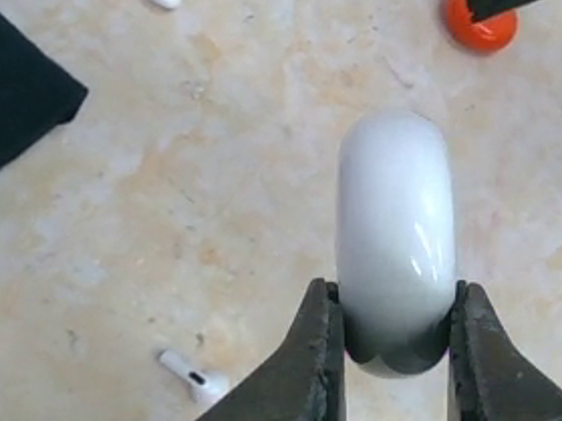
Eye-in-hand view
depth reading for the spot at pixel (486, 111) (metres) ... 0.474
depth reading for the spot at pixel (178, 77) (metres) ... 0.410
depth reading for the spot at pixel (407, 172) (metres) ... 0.127
depth reading for the spot at pixel (55, 403) (metres) ... 0.337
depth reading for the spot at pixel (47, 299) (metres) ... 0.351
depth reading for the spot at pixel (419, 274) (metres) ... 0.123
